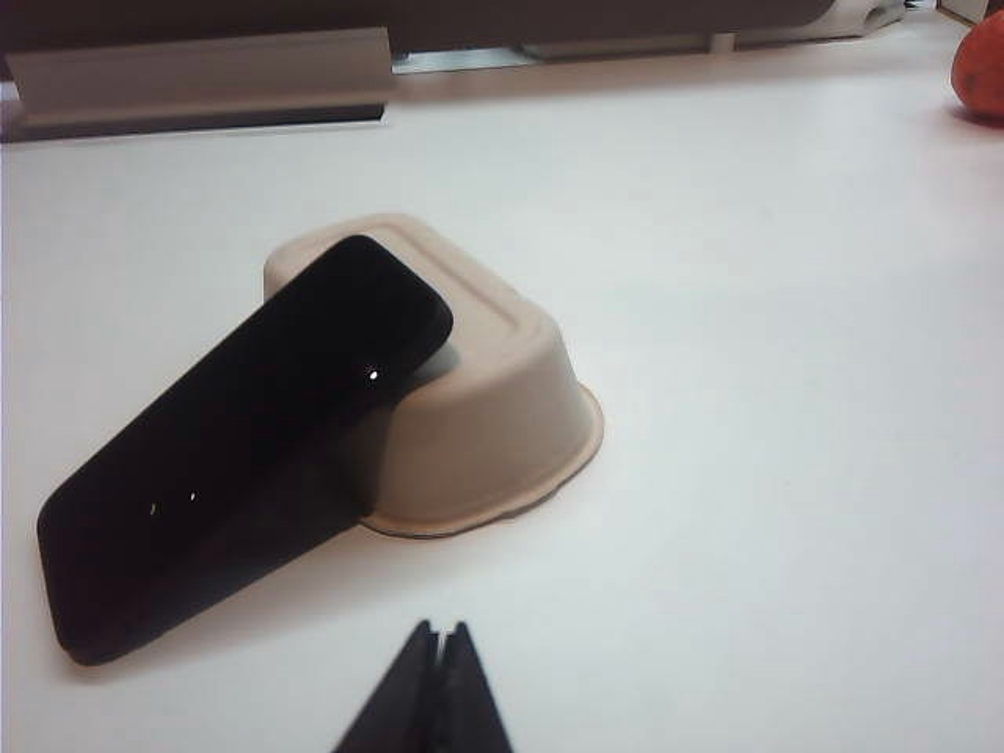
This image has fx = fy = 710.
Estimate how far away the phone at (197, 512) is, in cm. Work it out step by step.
Physical size ≈ 16.2 cm
Edges: (58, 637), (440, 297)
Size in pixels = √((440 - 58)² + (637 - 297)²) = 511 px
Depth = focal length × physical size / size in pixels = 710 × 16.2 / 511 = 22.5 cm
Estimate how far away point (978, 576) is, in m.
0.229
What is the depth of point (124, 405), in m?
0.327
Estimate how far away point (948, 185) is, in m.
0.449
